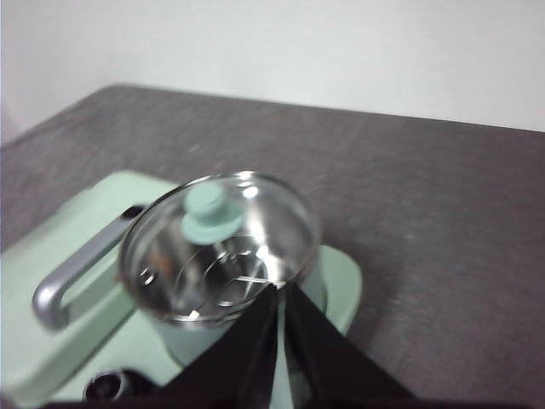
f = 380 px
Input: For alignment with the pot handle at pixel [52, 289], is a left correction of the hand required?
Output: Yes.
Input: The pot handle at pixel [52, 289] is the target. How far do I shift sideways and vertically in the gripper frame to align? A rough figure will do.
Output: It's 0.18 m to the left and 0.10 m down in the gripper's frame.
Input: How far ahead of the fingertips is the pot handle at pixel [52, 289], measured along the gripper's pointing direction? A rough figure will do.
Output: Estimated 0.16 m.
